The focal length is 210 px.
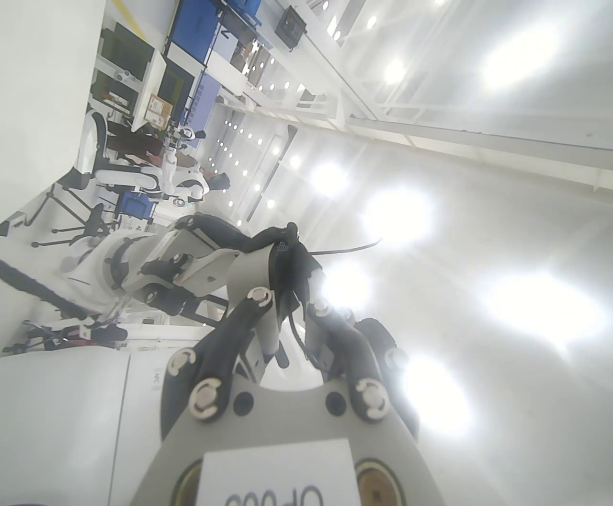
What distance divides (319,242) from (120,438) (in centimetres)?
506.1

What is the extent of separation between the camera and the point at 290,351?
1.524 ft

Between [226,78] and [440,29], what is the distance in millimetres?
4410

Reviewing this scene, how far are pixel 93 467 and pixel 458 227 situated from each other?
3.904 meters

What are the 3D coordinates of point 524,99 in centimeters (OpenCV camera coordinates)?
(272.9, -179.5, 253.6)

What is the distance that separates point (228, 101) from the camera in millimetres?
6389

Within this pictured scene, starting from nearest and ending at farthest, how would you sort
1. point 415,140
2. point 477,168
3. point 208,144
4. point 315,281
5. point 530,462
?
point 315,281
point 530,462
point 477,168
point 415,140
point 208,144

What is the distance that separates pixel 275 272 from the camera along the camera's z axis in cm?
11.4

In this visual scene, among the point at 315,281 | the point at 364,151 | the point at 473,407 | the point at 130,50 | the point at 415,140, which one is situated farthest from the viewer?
the point at 364,151

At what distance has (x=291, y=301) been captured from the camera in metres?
0.123

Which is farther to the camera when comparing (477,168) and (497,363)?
(477,168)

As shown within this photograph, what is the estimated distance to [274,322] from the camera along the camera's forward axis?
0.095 meters

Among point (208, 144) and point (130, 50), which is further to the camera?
point (208, 144)

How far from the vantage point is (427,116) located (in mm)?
3565

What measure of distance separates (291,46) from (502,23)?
325.8 cm

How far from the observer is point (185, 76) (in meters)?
2.385

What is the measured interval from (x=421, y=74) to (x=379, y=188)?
1959mm

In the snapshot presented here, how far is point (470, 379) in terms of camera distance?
106.88 inches

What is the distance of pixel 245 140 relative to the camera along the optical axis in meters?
6.996

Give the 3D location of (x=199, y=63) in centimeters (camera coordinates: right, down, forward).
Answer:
(-201.3, -398.6, 453.1)

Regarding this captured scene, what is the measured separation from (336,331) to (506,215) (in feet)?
12.263

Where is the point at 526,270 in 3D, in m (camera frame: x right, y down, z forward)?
(2.654, 0.216, 2.452)

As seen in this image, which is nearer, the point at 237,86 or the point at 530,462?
the point at 530,462
